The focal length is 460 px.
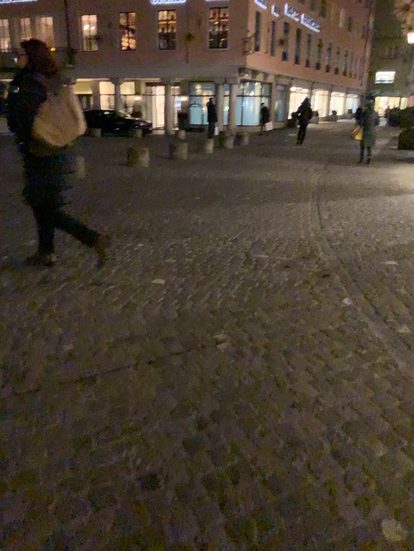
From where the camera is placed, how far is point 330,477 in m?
1.61

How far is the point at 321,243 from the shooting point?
14.8 ft

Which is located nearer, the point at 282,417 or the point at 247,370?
the point at 282,417

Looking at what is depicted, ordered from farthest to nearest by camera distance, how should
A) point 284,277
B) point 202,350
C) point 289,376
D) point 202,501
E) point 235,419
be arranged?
point 284,277 → point 202,350 → point 289,376 → point 235,419 → point 202,501

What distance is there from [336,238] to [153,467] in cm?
353

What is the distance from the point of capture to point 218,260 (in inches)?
156

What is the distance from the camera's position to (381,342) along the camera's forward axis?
2.59 meters

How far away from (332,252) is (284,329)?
176 centimetres

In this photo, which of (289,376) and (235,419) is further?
(289,376)

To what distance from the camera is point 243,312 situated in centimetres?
294

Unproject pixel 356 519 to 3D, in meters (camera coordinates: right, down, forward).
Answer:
(0.47, 0.79, 1.45)

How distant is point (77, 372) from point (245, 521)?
116 cm

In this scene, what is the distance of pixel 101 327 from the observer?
8.99 ft

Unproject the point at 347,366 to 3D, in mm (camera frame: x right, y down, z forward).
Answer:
(720, 494, 2336)

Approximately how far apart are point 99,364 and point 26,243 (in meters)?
2.48

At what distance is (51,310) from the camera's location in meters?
2.96

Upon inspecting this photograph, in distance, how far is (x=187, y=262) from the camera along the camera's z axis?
388 centimetres

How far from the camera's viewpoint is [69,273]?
3600 millimetres

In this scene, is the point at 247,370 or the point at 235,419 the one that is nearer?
the point at 235,419

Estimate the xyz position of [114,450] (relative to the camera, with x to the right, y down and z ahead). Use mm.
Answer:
(-351, 691, 1748)

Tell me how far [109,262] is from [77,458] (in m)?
2.31

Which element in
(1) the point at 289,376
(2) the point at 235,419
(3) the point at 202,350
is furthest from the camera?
(3) the point at 202,350

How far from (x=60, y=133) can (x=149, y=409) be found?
200cm
